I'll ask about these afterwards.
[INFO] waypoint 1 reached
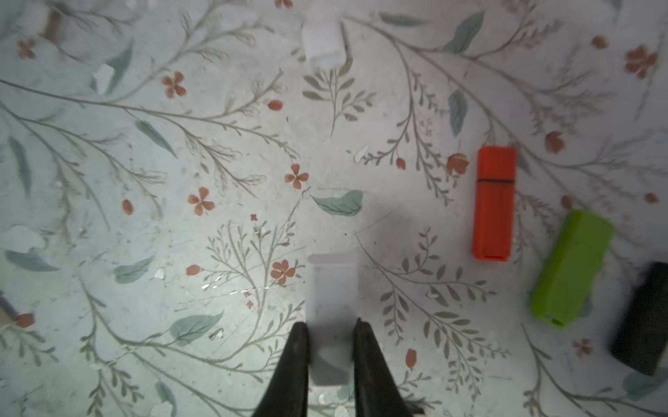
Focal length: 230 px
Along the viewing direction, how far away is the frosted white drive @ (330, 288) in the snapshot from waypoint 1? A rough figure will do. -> about 9 cm
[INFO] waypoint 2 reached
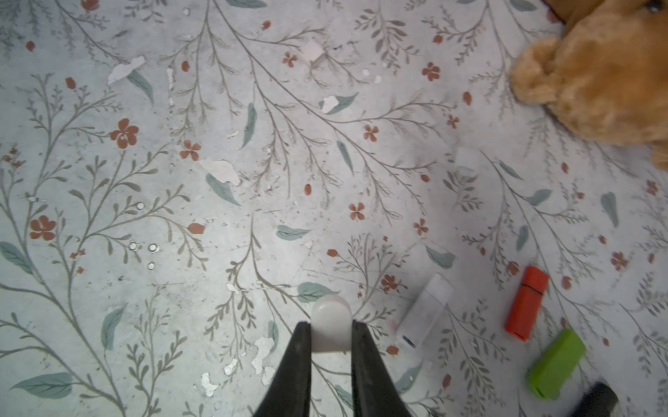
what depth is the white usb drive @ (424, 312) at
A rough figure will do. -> about 18 cm
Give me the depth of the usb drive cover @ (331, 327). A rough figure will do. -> about 9 cm
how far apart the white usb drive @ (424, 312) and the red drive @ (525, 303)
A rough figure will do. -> about 9 cm
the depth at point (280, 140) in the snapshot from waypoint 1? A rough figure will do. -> about 13 cm
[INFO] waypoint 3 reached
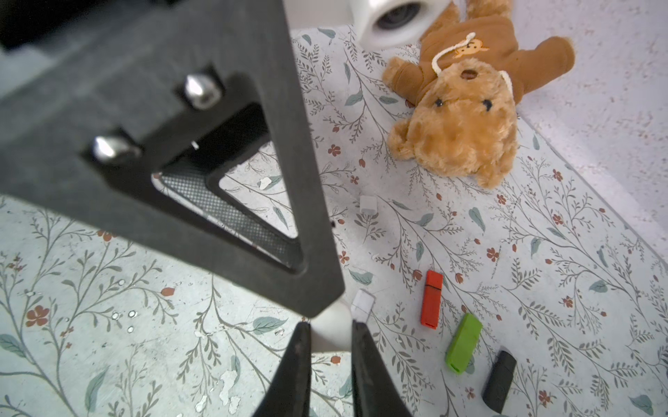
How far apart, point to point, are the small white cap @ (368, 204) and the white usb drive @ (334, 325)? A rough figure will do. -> about 20 cm
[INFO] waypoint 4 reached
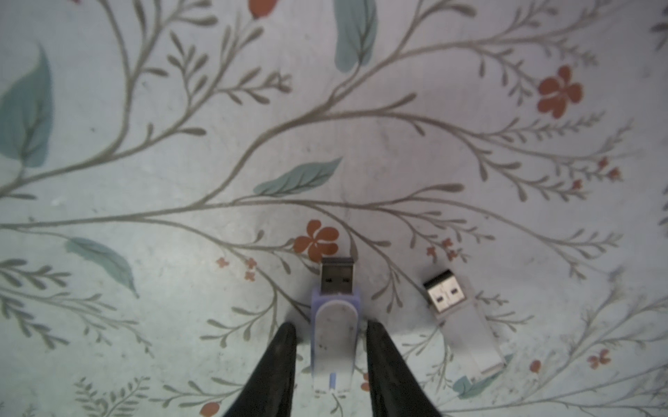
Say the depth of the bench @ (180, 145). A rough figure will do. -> about 7 cm
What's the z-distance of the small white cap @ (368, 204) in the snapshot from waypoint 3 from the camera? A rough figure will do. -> about 28 cm
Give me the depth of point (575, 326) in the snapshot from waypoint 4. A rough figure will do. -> about 11 cm
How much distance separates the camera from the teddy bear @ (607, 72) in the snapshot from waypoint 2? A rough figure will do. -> about 16 cm
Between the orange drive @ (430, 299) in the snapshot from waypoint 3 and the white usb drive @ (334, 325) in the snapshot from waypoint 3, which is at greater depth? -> the orange drive
